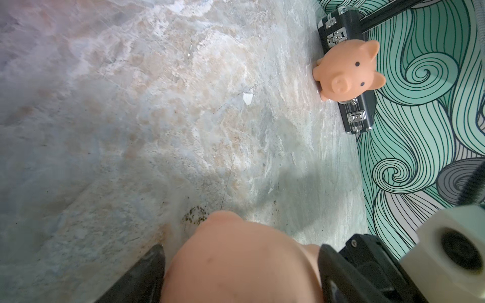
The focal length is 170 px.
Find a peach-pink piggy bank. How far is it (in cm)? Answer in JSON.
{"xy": [346, 74], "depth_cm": 32.0}
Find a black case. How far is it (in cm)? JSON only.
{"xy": [339, 26], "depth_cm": 39.6}
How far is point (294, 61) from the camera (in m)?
0.300
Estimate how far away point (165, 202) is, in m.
0.125
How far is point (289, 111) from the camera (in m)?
0.270
